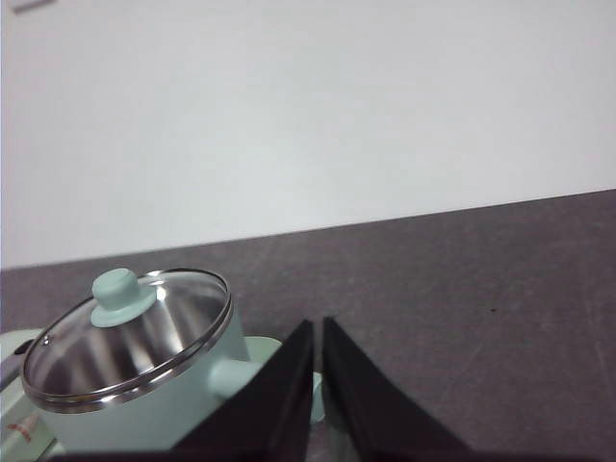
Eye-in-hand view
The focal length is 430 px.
1. If the gripper shifted slightly left, as seen from its camera, would its distance to the lid at x=133, y=336 become smaller or larger?
Smaller
2. If the goal is to get the lid at x=133, y=336 nearer the photo's vertical midline, should I tap its left or right side?
Left
